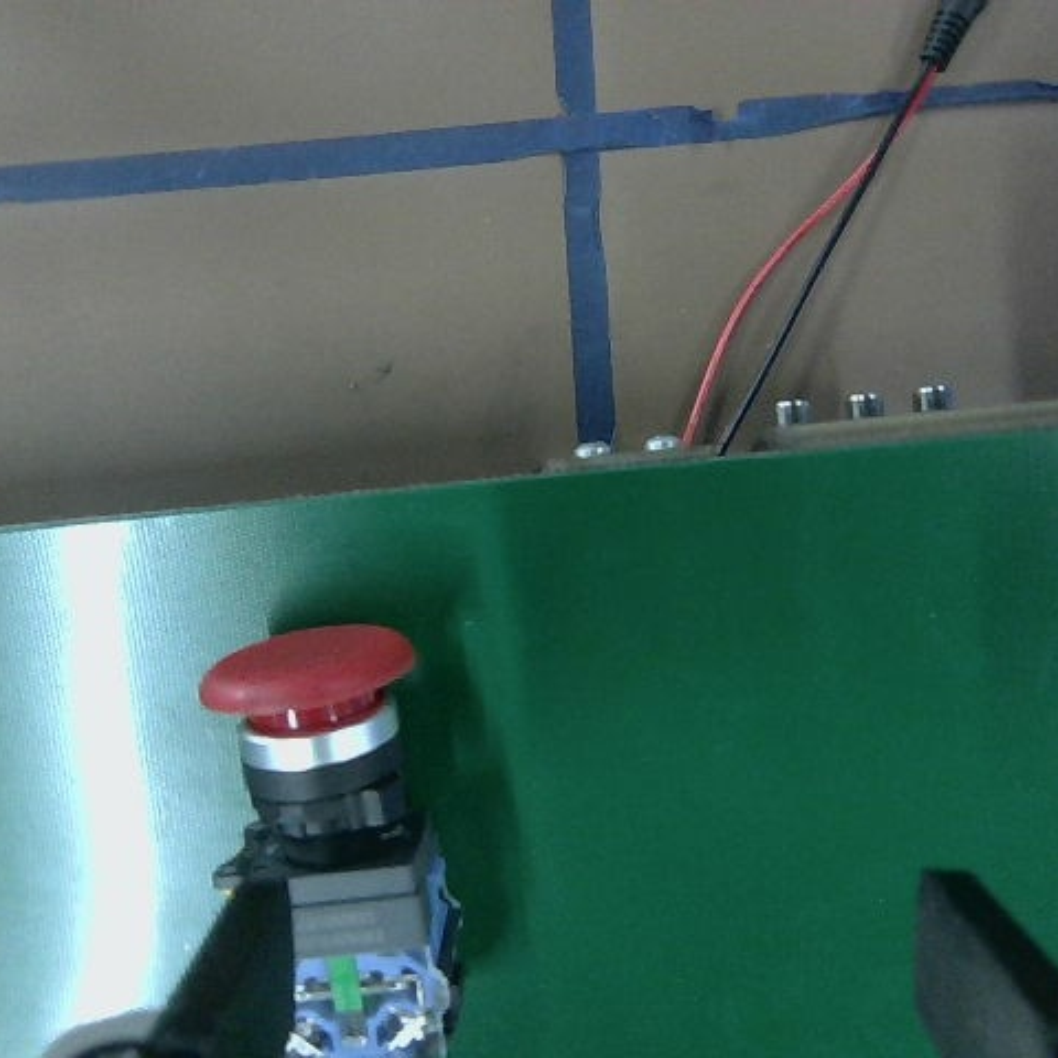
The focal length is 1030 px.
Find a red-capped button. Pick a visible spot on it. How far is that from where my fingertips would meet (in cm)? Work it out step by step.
Where the fingertips would meet: pixel (597, 898), depth ≈ 16.0 cm
Red-capped button: pixel (314, 682), depth ≈ 19.1 cm
Ahead = object depth - fingertip depth = 19.1 - 16.0 = 3.1 cm
Right of the fingertips ≈ -5.1 cm
Down from the fingertips ≈ -2.9 cm
Total distance = √(ahead² + right² + down²) = √(3.1² + (-5.1)² + (-2.9)²) = 6.6 cm
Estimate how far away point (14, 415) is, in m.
0.28
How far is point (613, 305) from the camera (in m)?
0.27
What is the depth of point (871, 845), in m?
0.21
